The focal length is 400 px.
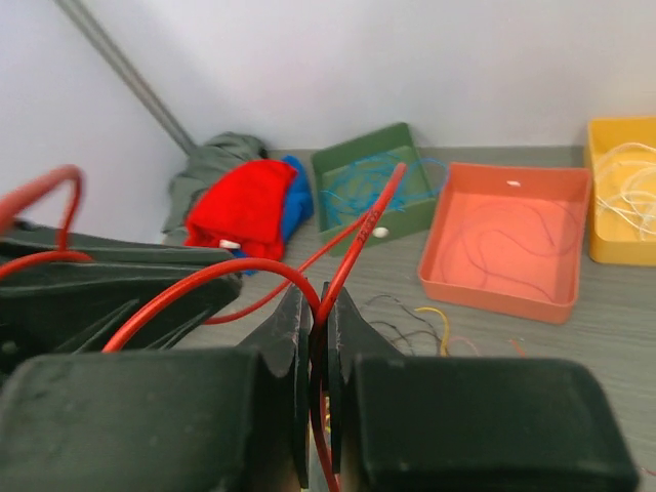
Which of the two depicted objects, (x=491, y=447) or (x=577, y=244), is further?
(x=577, y=244)

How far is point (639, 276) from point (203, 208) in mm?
634

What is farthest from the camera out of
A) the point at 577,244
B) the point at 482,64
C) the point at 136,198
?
the point at 136,198

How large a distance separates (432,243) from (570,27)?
311 millimetres

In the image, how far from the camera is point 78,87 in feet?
2.333

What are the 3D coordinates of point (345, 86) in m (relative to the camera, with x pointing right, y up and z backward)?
(0.027, 0.264, -0.664)

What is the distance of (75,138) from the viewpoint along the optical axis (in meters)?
0.715

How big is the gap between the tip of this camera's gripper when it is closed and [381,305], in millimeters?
447

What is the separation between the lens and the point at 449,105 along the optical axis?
0.631 meters

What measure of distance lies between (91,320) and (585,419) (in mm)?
161

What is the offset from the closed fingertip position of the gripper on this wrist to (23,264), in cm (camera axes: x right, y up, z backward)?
(-10.3, 1.1, 1.2)

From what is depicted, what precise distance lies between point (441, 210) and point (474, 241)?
66mm

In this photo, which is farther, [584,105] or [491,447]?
[584,105]

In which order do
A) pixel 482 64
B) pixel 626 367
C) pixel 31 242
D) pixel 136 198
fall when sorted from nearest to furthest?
pixel 31 242 < pixel 626 367 < pixel 482 64 < pixel 136 198

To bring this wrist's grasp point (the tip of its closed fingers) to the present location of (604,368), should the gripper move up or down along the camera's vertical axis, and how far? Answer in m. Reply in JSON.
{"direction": "down", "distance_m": 0.121}

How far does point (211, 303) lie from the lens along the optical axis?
161mm

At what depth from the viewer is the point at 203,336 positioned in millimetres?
662

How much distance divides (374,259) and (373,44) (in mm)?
319

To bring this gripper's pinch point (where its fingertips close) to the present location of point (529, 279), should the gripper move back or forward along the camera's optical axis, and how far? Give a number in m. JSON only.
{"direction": "forward", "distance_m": 0.380}

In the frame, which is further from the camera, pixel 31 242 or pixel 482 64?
pixel 482 64

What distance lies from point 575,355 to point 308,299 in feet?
1.537

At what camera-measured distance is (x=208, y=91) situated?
0.778 m

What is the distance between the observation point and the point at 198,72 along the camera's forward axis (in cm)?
74.3

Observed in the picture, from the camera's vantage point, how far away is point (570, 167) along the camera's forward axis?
59.9 centimetres

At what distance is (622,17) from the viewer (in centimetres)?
45.4

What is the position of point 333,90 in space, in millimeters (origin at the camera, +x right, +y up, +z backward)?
(7, 263, -680)

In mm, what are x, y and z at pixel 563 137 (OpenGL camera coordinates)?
(361, 167, -615)
